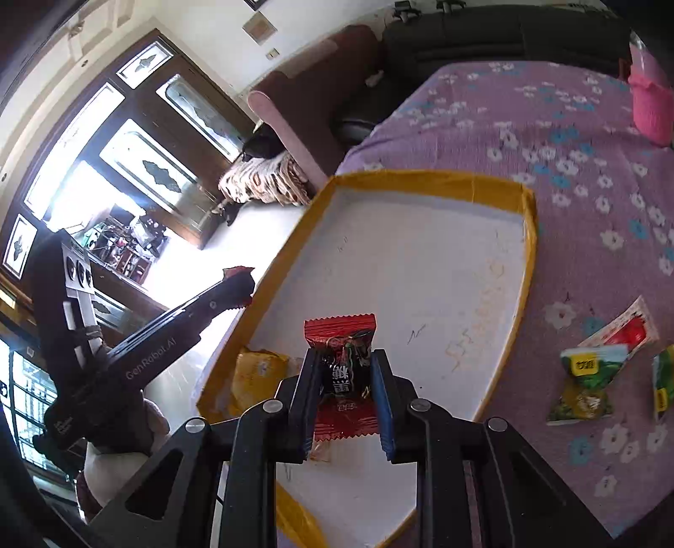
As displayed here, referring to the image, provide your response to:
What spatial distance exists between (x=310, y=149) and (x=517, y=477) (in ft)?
4.591

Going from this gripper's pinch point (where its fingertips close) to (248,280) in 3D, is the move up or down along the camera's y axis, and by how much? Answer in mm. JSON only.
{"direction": "up", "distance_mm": 43}

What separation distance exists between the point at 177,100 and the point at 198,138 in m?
0.591

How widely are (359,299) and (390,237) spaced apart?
7.1 cm

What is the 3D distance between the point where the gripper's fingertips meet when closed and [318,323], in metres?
0.024

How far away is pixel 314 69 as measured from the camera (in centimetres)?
95.2

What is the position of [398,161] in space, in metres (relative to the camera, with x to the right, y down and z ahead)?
(0.071, -0.167, 0.303)

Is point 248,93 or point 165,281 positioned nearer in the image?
point 248,93

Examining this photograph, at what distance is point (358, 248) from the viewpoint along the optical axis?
267 mm

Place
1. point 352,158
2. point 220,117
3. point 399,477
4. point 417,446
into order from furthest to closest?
point 220,117 > point 352,158 > point 399,477 > point 417,446

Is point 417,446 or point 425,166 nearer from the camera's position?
point 417,446

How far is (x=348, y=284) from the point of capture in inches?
9.96

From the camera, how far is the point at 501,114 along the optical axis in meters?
0.258

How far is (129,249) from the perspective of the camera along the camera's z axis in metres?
3.740

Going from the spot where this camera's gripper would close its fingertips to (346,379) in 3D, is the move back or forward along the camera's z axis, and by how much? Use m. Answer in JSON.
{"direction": "back", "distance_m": 0.020}

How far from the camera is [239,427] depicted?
66mm

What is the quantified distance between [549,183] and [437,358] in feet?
0.688

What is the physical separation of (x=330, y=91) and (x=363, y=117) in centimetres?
27.4

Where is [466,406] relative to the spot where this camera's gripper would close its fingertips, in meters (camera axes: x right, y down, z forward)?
(0.082, 0.043, 0.020)

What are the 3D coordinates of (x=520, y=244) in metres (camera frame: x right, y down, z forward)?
(0.147, -0.038, 0.178)

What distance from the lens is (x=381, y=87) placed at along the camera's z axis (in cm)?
107.5

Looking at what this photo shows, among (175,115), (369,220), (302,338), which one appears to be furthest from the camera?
(175,115)

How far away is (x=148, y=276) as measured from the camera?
3896mm

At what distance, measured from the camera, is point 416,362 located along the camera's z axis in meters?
0.184

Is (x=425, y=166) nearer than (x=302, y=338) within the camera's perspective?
No

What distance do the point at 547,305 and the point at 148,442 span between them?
0.959 ft

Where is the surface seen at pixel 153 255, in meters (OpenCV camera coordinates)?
(-3.703, -0.667, 4.025)
